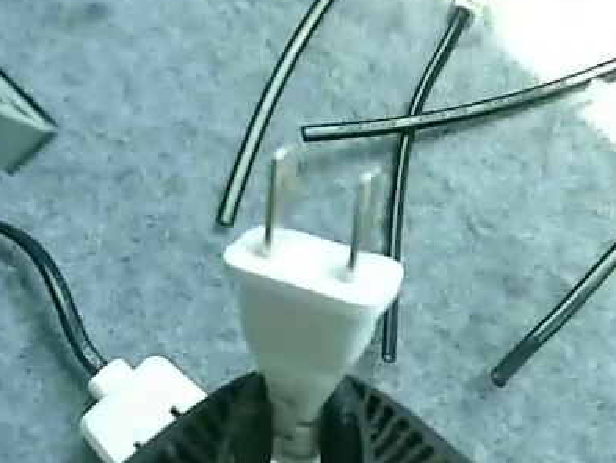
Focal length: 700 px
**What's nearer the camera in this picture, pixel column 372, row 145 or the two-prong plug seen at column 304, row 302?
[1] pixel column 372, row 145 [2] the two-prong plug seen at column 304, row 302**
2

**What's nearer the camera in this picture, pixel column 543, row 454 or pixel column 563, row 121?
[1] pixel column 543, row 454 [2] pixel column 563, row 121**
1

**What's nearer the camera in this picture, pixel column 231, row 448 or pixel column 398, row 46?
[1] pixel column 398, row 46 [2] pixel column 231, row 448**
2

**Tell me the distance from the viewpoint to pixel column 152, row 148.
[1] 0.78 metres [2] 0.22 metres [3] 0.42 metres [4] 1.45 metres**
2

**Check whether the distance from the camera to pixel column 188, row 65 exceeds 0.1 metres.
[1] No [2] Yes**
2

